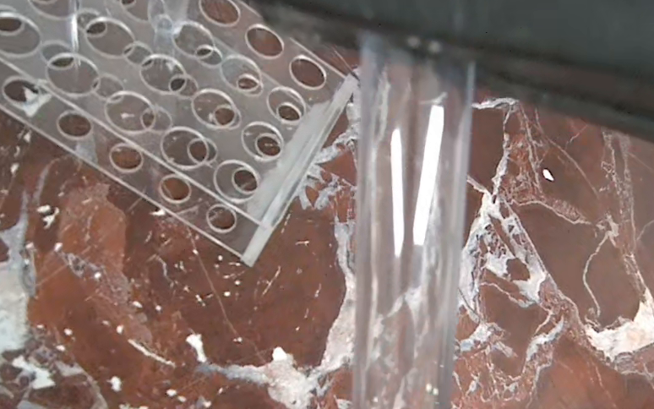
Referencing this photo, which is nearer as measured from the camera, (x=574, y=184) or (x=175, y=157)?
(x=175, y=157)

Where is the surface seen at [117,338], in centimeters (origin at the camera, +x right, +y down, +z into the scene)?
(-6.8, 4.3, 20.1)

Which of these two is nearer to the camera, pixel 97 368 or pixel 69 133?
pixel 97 368

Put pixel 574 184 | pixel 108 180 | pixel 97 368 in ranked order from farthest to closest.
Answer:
pixel 574 184 → pixel 108 180 → pixel 97 368

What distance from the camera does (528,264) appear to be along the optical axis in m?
0.28

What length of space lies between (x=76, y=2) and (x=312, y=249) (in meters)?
0.12

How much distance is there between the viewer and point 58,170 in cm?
22.0

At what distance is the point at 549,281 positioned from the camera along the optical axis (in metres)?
0.28

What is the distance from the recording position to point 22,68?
22.9 centimetres

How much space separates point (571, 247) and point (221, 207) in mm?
186

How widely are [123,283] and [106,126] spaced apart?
56 mm

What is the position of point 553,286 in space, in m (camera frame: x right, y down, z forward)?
(0.118, 0.040, 0.279)

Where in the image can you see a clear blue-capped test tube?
(405, 338)

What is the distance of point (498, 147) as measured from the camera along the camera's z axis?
0.30 m

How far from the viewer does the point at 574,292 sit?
0.28 meters

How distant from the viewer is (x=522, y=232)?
286mm

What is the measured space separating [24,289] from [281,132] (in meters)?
0.11

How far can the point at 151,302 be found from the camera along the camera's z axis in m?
0.21
